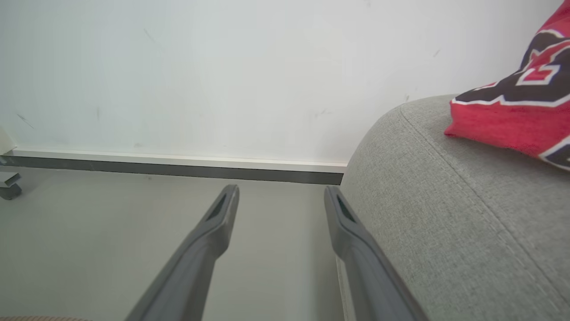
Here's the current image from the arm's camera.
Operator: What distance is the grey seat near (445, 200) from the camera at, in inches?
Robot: about 5.5in
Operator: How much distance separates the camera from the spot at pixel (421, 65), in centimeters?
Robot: about 43.1cm
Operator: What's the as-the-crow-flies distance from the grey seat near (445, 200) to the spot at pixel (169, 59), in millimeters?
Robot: about 552mm
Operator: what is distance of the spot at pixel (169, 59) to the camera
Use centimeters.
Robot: about 46.6cm
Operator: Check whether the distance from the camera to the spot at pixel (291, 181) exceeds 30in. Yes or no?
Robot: no
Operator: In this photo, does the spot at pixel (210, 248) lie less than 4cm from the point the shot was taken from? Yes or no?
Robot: no
